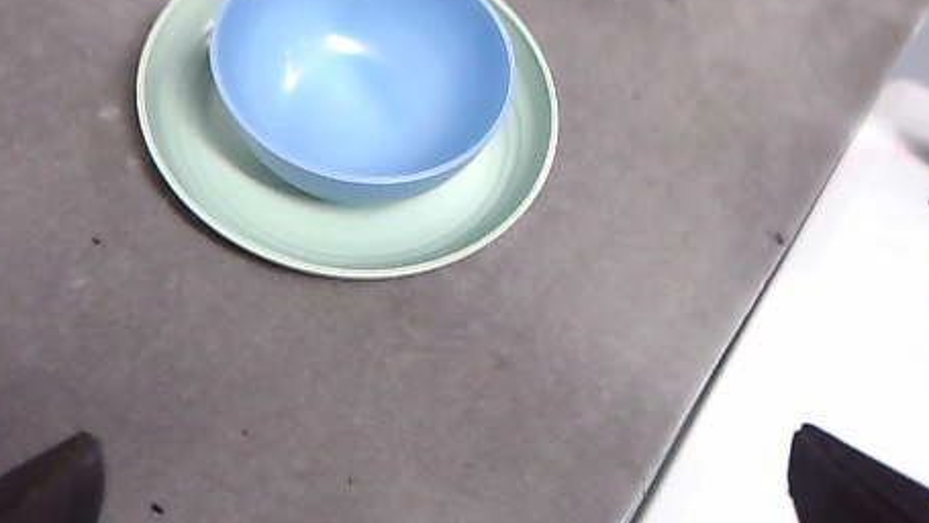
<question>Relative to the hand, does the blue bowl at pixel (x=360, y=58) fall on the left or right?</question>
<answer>I'm going with left.</answer>
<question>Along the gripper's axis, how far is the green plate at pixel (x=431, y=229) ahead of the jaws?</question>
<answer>Roughly 302 mm.</answer>
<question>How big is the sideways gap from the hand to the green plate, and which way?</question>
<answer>Something like 10 mm to the left.</answer>
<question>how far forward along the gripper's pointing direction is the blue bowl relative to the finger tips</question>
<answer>Approximately 372 mm.</answer>
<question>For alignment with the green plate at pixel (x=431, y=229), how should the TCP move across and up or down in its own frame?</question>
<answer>The gripper should go 10 mm to the left and 80 mm down.</answer>
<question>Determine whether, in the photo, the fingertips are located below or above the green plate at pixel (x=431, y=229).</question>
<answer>The fingertips appear below the green plate at pixel (x=431, y=229) in the photo.</answer>
